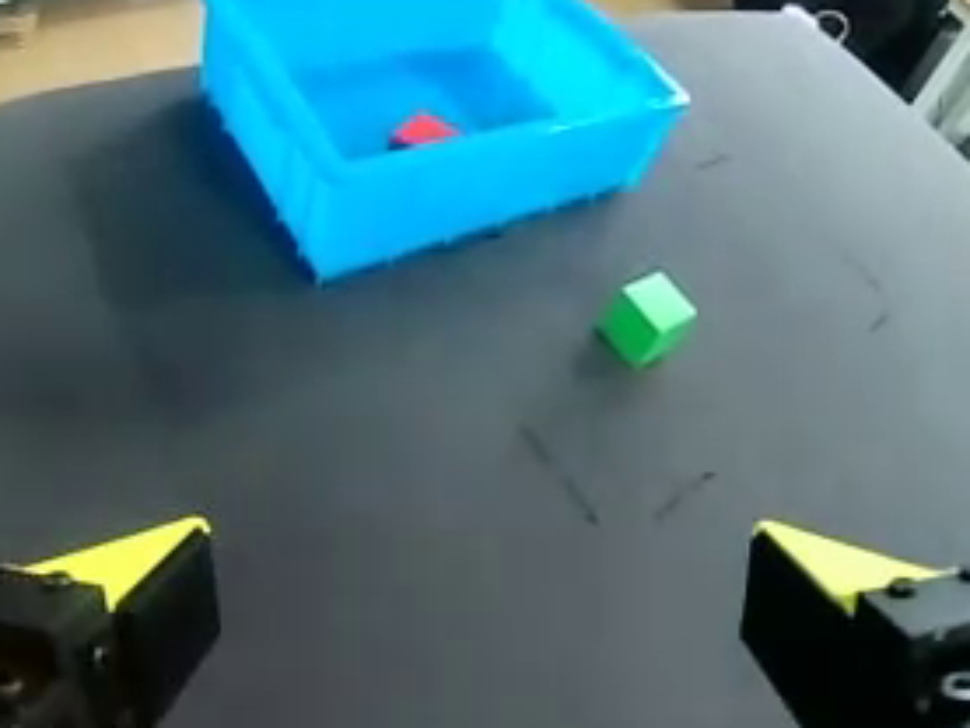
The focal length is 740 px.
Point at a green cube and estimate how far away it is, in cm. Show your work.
Pixel: (649, 316)
Opposite edges: (617, 350), (679, 289)
Size in the image = sqrt((679 - 617)^2 + (350 - 289)^2) = 87 px
Real size ≈ 4.2 cm
Depth = focal length * real size / size in the image = 740 * 4.2 / 87 = 35.7 cm
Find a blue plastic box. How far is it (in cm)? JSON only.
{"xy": [323, 54], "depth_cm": 42.1}
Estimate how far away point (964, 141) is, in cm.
247.1
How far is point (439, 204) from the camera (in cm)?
33.5
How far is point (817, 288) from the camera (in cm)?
43.4
